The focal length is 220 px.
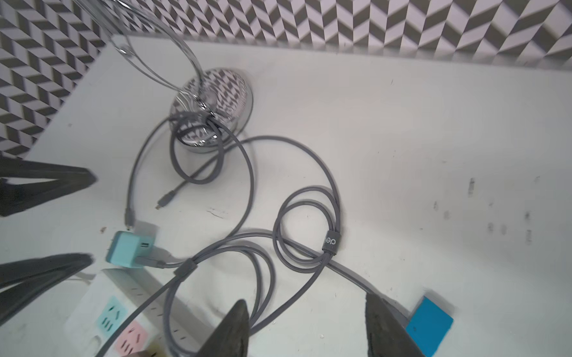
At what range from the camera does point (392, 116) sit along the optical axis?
0.972 ft

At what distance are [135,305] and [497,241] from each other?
400 millimetres

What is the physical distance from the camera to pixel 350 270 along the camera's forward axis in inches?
9.30

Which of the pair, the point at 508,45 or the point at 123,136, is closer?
the point at 508,45

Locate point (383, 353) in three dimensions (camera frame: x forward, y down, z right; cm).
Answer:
(6.2, 4.9, 2.9)

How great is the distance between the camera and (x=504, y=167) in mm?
238

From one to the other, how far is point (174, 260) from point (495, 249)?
37.2cm

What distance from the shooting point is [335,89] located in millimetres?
339

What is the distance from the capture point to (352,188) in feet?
0.886

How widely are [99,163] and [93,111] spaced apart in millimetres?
141

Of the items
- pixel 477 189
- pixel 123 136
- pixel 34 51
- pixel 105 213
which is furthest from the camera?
pixel 34 51

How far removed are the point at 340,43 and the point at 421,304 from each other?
1.140 feet

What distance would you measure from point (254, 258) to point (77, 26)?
687 mm

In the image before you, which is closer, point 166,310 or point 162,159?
point 166,310

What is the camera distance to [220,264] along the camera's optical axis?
10.84 inches

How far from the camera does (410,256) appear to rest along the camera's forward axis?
227mm

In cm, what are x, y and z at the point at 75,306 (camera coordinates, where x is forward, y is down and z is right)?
(30.7, 16.8, -29.7)

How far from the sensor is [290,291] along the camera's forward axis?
243 millimetres

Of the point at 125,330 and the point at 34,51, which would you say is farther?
the point at 34,51

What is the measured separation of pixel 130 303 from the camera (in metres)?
0.255

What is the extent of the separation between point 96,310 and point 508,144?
52.7cm

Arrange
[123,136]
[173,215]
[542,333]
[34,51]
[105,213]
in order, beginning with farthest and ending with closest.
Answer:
[34,51], [123,136], [105,213], [173,215], [542,333]

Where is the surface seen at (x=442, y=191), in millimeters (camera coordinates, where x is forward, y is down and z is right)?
(243, 14, 179)
